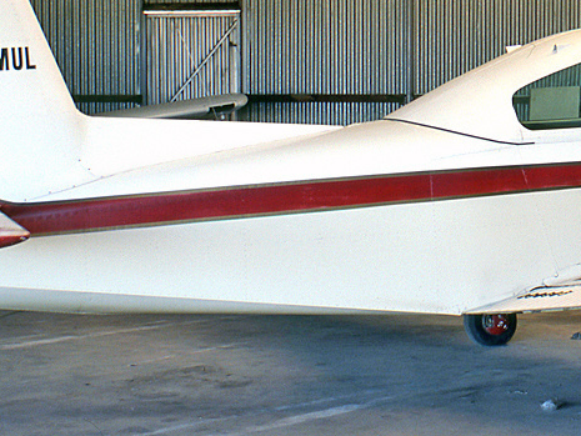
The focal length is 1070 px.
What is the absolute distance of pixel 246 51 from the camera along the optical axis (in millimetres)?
16502

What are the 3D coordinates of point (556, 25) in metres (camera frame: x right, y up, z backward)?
(3.92, 2.84, -15.53)

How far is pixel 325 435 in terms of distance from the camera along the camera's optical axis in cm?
575

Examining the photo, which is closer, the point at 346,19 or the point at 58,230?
the point at 58,230

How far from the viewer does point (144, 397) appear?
6.69 metres

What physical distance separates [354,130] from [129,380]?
90.6 inches

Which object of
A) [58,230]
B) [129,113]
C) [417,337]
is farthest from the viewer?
[129,113]

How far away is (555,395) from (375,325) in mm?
2743

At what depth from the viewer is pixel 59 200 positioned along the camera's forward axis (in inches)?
228

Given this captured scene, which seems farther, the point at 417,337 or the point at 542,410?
the point at 417,337

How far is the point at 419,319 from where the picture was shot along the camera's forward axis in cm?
930

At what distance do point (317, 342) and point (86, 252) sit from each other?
9.93ft

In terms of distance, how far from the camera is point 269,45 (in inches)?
648

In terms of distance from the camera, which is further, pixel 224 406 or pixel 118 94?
pixel 118 94

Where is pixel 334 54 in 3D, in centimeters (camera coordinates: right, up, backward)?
(67, 250, -1633)

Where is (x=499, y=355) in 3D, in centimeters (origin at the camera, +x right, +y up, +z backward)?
(151, -99, -771)

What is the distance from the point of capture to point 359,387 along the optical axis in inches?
269

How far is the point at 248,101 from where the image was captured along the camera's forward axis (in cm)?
1607

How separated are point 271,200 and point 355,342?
2826mm

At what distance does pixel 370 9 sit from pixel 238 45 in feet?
6.93

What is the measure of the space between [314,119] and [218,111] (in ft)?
4.93

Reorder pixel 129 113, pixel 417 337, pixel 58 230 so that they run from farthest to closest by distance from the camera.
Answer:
pixel 129 113 > pixel 417 337 > pixel 58 230

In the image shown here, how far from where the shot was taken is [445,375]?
7.11 m
